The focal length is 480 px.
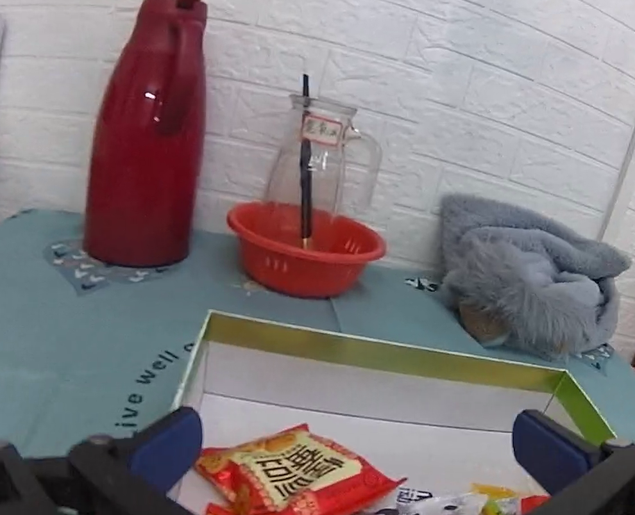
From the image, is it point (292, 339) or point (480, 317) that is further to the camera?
point (480, 317)

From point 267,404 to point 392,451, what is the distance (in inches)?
3.77

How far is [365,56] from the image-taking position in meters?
0.573

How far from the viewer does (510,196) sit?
64.9 cm

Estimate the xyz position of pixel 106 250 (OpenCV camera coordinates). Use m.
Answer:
(-0.235, -0.012, 0.495)

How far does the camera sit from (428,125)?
0.609 metres

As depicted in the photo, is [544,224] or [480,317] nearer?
[480,317]

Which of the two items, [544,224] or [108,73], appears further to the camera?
[544,224]

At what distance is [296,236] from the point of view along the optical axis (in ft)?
1.872

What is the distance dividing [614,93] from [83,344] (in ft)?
2.463

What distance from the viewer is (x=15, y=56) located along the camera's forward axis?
0.532 m

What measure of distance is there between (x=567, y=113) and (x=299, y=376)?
1.817 feet

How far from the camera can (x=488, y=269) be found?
0.498 meters

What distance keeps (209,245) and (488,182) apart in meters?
0.390

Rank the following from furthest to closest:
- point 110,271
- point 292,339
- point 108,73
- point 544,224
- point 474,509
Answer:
point 544,224 > point 108,73 > point 110,271 > point 292,339 > point 474,509

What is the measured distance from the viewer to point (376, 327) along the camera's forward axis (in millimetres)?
490

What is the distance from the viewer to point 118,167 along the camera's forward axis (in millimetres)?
472

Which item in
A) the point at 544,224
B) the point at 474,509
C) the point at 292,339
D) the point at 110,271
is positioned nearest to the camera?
the point at 474,509

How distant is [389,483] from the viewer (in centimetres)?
23.1

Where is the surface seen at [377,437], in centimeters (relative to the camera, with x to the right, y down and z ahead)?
(4.2, 12.8, 32.3)

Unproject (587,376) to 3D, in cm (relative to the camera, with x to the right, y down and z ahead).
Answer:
(31.7, 13.7, 48.5)

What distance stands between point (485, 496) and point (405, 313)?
0.301 m

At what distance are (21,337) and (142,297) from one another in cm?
13.5
